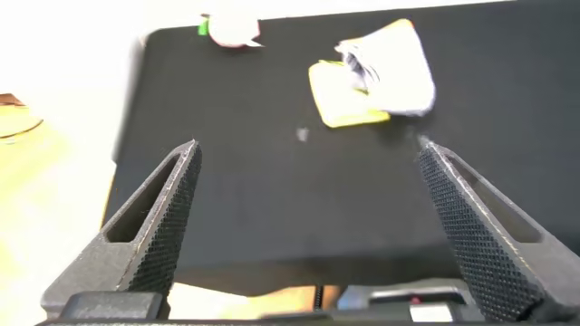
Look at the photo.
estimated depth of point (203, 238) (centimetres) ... 47.6
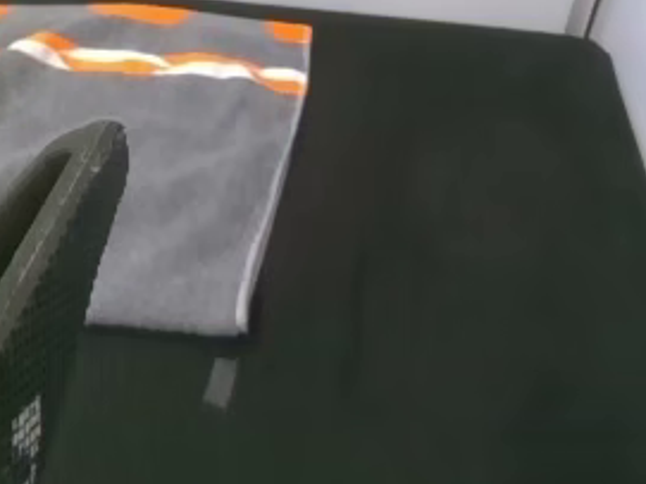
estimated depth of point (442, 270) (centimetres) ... 49.1
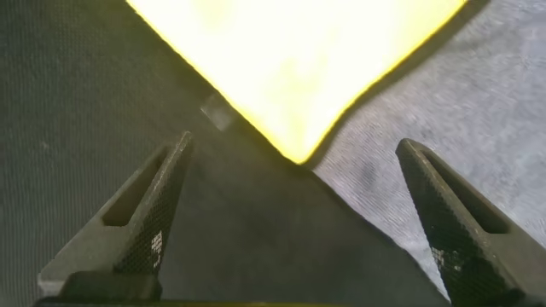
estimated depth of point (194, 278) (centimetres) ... 17.9
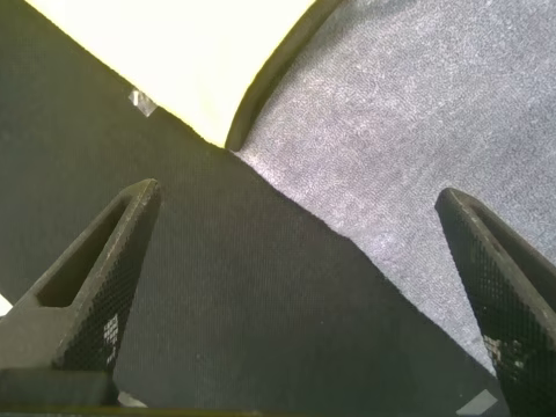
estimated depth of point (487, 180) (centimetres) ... 23.9
